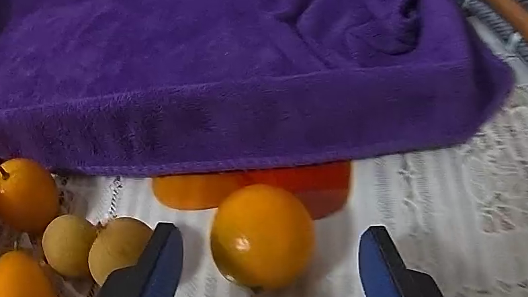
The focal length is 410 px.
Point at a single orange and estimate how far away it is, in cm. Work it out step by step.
Location: (262, 236)
Endpoints: (211, 221), (314, 253)
Span in the image = √((314 − 211)² + (253 − 221)²) = 108 px
Actual span ≈ 3.4 cm
Depth = focal length × actual span ÷ span in the image = 410 × 3.4 ÷ 108 = 12.9 cm
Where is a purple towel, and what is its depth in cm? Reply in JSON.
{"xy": [195, 47], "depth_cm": 22.3}
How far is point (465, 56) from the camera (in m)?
0.145
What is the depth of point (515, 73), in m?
0.183
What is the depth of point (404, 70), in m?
0.142
